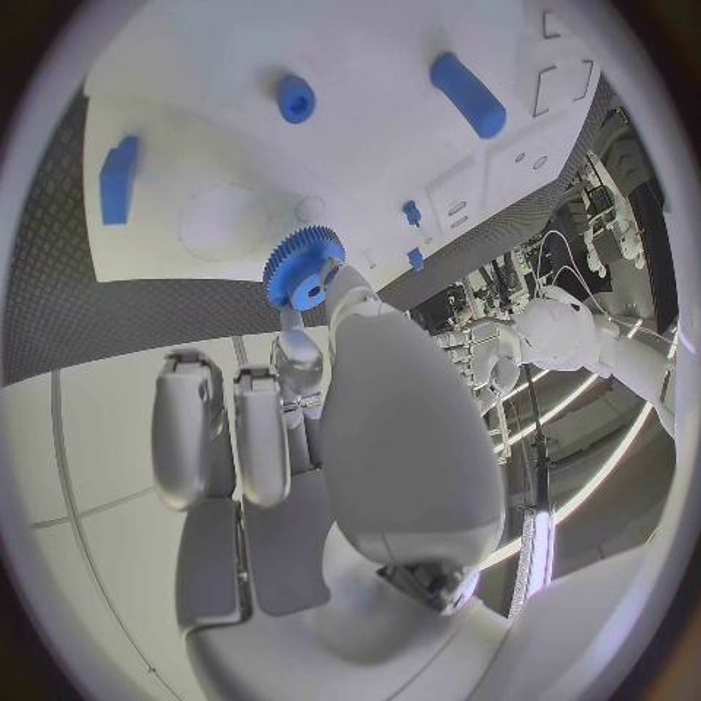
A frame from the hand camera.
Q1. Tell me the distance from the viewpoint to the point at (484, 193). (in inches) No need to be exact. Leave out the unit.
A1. 7

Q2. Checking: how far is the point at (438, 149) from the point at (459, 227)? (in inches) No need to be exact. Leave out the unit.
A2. 6

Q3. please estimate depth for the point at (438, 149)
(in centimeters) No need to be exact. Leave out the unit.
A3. 11

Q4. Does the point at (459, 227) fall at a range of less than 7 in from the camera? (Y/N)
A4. N

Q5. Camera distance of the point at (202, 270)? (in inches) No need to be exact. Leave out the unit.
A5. 5

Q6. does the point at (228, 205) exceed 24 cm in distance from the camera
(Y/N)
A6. N

